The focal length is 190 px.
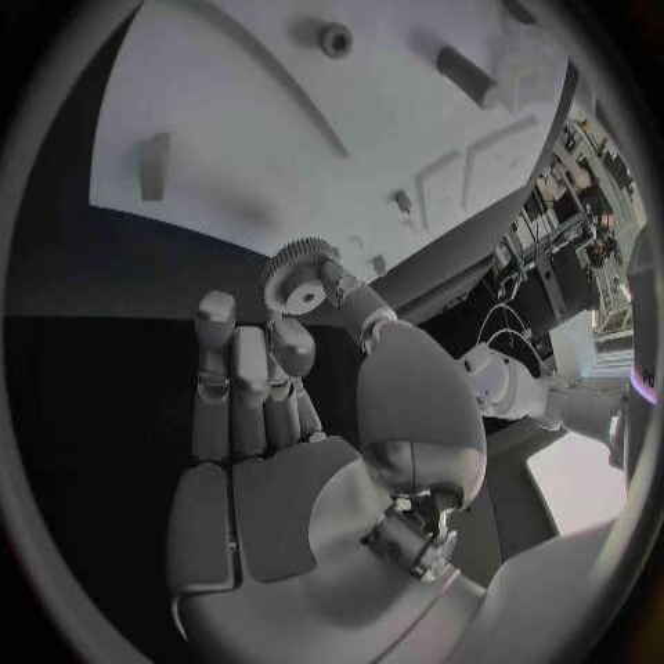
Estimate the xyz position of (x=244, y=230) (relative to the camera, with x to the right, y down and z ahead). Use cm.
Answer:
(-7.0, -6.8, 14.1)

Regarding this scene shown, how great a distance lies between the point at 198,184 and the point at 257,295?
0.557 ft

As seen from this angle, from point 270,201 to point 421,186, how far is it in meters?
0.148

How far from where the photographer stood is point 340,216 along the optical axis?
0.171m

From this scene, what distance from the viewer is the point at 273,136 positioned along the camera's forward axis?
8.5 cm

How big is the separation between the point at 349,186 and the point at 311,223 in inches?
1.80

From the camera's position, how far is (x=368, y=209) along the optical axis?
175 millimetres

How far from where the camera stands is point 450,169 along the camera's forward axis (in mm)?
138

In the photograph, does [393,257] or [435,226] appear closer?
[435,226]

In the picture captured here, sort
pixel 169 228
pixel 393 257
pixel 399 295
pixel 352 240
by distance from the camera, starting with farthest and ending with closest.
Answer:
pixel 399 295
pixel 393 257
pixel 352 240
pixel 169 228

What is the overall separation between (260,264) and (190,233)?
86mm

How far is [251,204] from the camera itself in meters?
0.122

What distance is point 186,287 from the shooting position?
0.170 metres

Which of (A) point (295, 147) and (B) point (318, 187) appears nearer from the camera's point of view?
(A) point (295, 147)

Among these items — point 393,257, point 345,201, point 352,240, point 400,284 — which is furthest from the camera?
point 400,284

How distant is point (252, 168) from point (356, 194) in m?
0.093

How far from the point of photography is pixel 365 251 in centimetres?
24.8

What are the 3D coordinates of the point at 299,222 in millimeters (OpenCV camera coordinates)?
(-25, -80, 160)

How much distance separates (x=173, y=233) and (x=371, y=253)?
0.243 meters

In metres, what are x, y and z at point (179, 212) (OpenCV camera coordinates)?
(-0.103, -0.066, 0.096)

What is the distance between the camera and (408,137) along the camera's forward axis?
106mm

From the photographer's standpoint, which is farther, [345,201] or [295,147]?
[345,201]

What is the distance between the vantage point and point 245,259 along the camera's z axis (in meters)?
0.180
